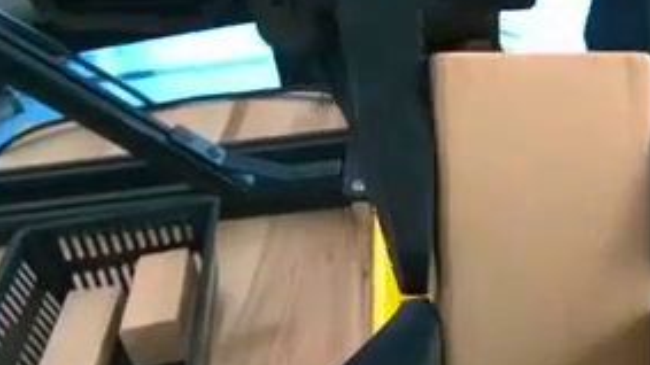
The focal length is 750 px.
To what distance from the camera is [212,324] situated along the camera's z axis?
1.401 feet

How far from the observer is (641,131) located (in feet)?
0.313

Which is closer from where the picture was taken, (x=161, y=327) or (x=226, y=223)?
(x=161, y=327)

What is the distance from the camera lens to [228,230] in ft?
1.688

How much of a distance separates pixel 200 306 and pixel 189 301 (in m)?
0.041

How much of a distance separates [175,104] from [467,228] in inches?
24.21

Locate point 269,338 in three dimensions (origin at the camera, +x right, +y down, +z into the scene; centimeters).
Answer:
(-2.8, 8.5, 41.7)

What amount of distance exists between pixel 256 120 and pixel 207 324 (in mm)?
284

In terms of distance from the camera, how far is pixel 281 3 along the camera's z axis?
0.459ft

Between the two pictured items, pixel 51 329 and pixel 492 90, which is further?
pixel 51 329

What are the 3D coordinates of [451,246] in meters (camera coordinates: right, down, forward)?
(0.017, 0.009, 0.099)

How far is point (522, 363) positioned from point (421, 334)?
1.6 cm

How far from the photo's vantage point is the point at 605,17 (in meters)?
0.125

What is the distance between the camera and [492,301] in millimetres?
98

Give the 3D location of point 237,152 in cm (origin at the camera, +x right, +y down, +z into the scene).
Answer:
(-6.0, -2.1, 56.9)

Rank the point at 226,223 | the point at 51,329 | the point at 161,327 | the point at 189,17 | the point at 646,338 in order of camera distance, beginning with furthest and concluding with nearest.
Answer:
1. the point at 226,223
2. the point at 51,329
3. the point at 161,327
4. the point at 189,17
5. the point at 646,338

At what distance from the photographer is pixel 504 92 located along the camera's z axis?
0.321 feet

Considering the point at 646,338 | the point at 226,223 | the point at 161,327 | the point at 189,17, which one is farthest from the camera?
the point at 226,223

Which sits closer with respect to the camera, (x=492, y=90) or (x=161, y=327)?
(x=492, y=90)

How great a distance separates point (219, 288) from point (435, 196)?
375 millimetres

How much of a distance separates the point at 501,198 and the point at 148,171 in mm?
486

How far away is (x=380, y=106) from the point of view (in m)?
0.105

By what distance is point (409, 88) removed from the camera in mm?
104
